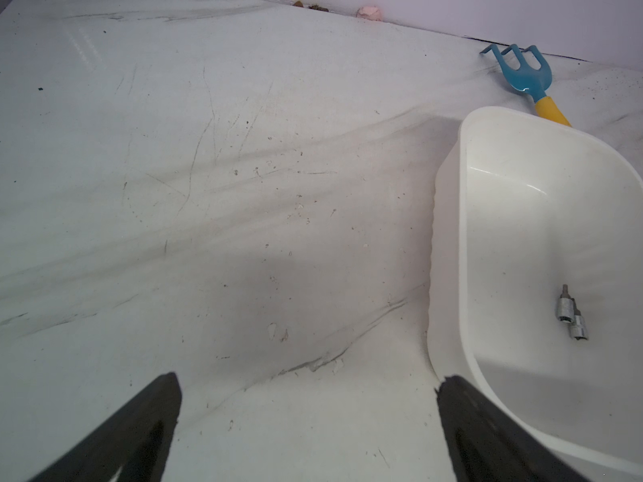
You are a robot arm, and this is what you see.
The camera depth at the spot at <546, 292> is 0.254 m.
The estimated depth of the spot at <54, 374> from the camera is 0.175 m.
A string stretched from the spot at <546, 292> to the spot at <212, 203> would measure 0.314 m.
The distance from the camera to the spot at <533, 318> comes out to 0.241 m.
Relative to the camera, the spot at <298, 238> sits at a depth of 0.241 m.
The distance from the camera to the spot at <331, 168> comes out to 0.277 m.
The spot at <156, 143> has a depth from the camera of 0.259 m.
